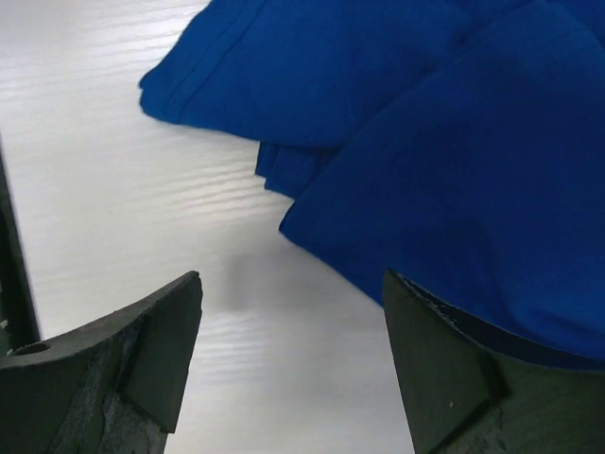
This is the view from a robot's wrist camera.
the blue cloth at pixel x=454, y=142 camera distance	14.9 cm
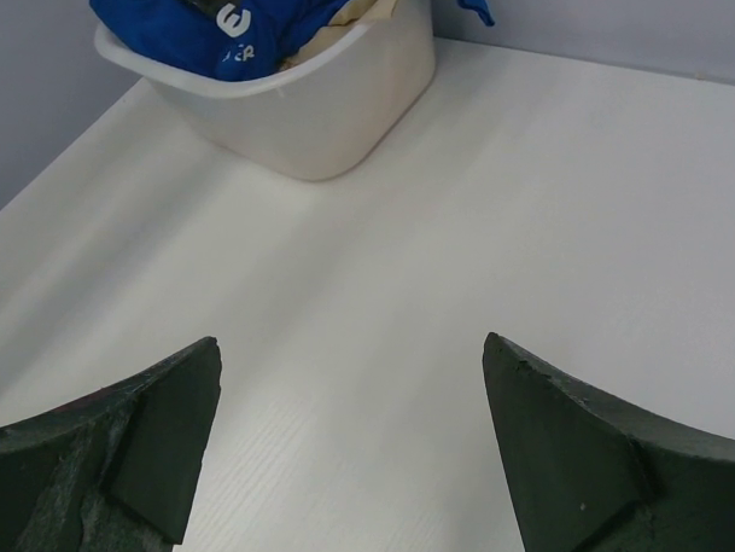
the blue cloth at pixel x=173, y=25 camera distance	48.0 cm
